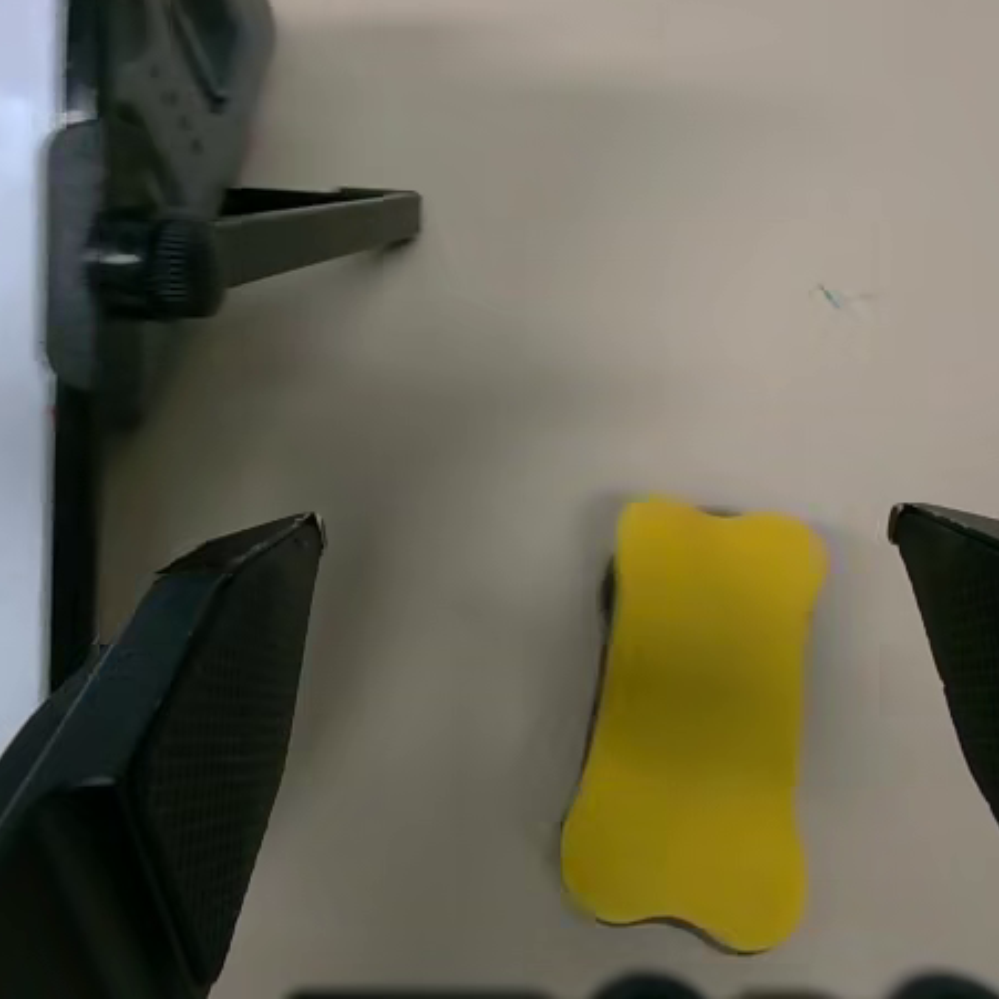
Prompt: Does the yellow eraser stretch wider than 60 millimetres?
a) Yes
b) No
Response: b

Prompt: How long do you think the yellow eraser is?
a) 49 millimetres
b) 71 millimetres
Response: b

